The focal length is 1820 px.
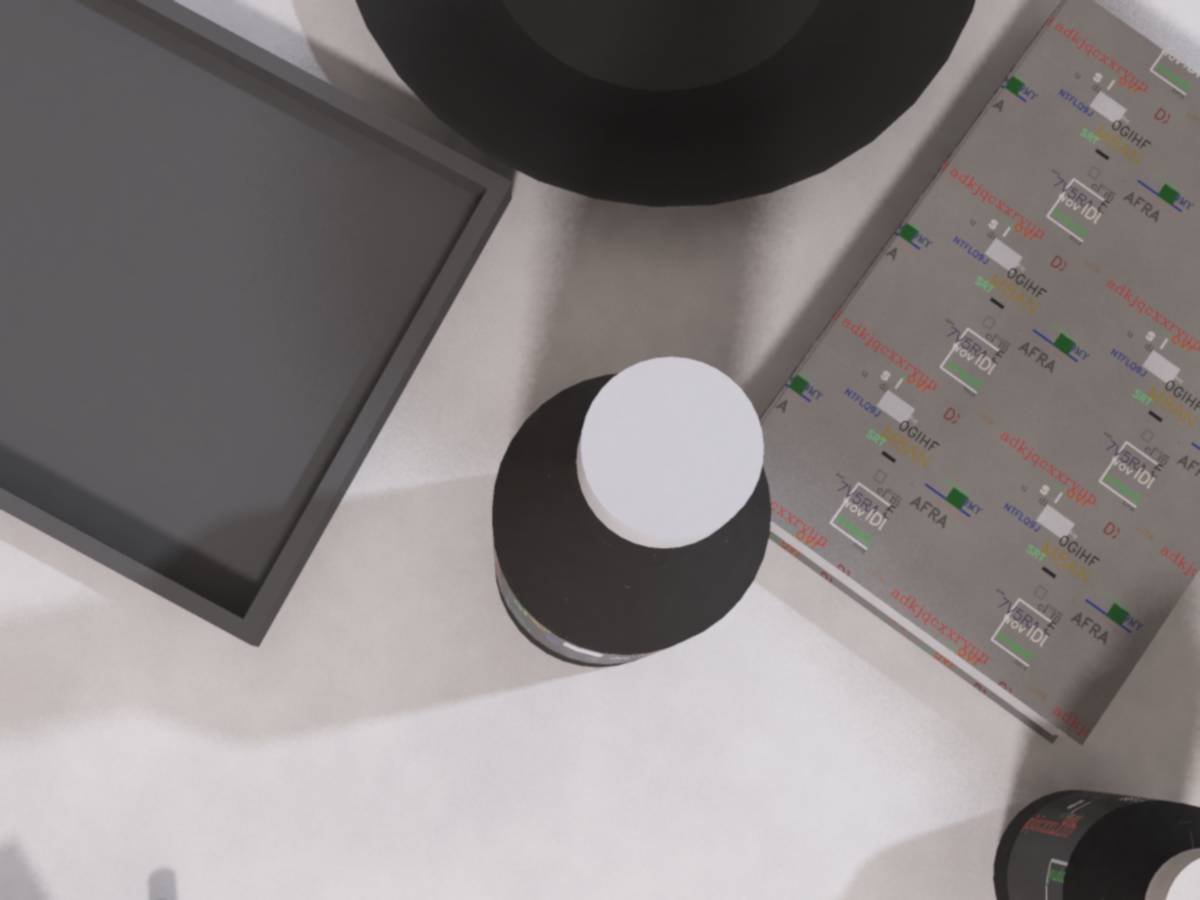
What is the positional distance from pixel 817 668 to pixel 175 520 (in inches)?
7.43

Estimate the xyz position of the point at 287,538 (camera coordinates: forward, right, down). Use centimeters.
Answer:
(51.8, -8.9, 2.5)

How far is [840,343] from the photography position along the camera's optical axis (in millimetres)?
509

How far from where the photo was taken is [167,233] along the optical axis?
20.83 inches

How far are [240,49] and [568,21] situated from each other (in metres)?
0.097

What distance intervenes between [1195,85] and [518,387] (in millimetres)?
215

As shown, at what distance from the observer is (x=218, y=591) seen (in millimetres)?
515

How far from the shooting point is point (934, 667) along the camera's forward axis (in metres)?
0.526

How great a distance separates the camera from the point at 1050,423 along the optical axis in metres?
0.509

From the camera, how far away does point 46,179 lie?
52.9 cm

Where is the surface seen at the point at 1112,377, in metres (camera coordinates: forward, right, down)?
(0.512, 0.145, -0.020)

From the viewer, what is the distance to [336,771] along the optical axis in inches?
20.18

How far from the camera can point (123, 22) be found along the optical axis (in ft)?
1.763

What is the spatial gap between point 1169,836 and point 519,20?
0.294 meters

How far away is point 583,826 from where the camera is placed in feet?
1.686

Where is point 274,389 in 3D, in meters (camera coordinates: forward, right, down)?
(0.524, -0.094, -0.017)

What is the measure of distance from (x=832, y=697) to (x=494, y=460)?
119 millimetres

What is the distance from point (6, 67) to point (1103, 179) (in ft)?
1.053
